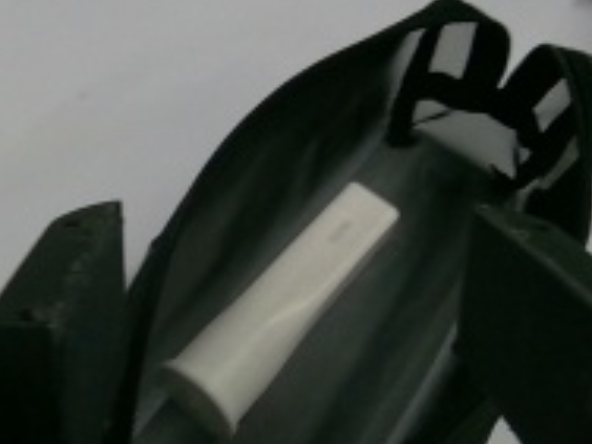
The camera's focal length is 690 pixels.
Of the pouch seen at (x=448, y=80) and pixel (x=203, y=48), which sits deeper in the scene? pixel (x=203, y=48)
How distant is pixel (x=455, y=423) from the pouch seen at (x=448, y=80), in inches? about 6.1in
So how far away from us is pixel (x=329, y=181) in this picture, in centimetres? about 24.1cm
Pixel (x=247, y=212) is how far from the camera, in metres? about 0.200m
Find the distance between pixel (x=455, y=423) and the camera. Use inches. about 4.6in
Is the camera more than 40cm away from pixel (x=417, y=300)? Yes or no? no
